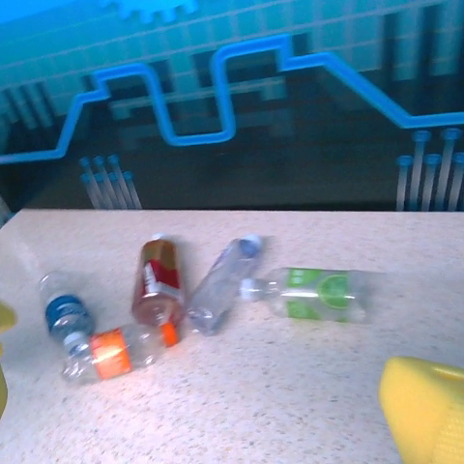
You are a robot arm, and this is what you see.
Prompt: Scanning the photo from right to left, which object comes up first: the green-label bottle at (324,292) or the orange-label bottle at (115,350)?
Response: The green-label bottle

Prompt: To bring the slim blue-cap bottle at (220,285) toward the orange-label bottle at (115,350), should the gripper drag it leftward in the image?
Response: Yes

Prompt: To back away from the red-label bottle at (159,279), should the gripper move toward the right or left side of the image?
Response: Right

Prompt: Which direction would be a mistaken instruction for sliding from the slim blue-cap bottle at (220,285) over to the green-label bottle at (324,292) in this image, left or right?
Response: Left

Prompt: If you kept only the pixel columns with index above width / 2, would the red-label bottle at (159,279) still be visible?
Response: No

